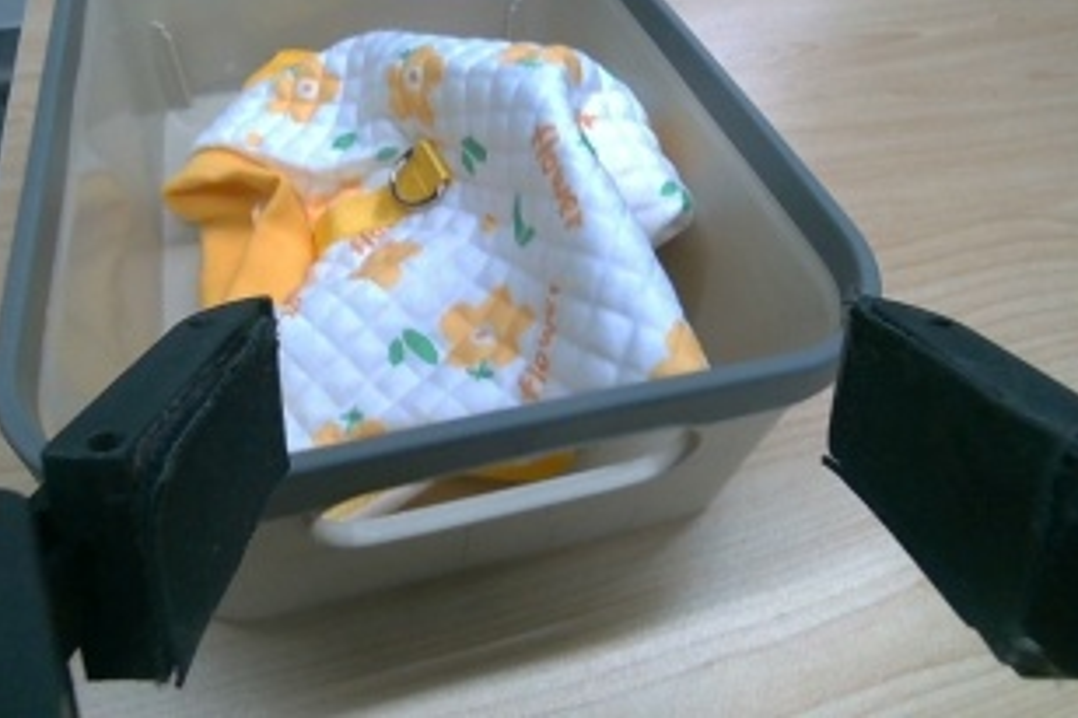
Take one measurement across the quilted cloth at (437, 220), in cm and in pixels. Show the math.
Actual span ≈ 15.9 cm
Opposite edges: (205, 268), (675, 173)
Span in pixels = √((675 - 205)² + (268 - 173)²) = 480 px
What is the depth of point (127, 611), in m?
0.066
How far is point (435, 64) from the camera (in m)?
0.242
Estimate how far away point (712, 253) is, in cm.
23.8
